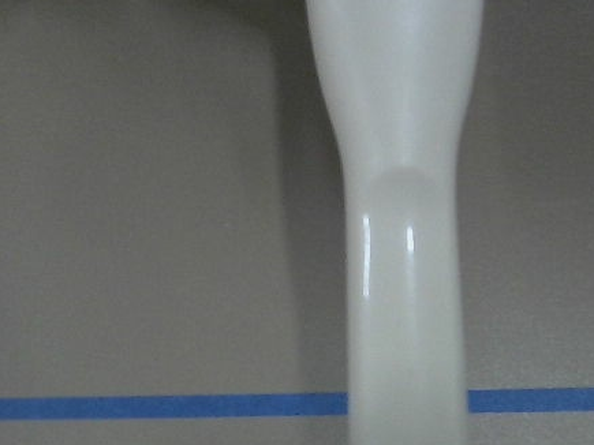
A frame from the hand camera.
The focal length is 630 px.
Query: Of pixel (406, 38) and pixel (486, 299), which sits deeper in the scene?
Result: pixel (486, 299)
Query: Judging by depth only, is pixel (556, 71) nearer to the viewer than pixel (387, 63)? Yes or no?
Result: No
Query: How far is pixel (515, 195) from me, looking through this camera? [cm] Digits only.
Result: 23.2
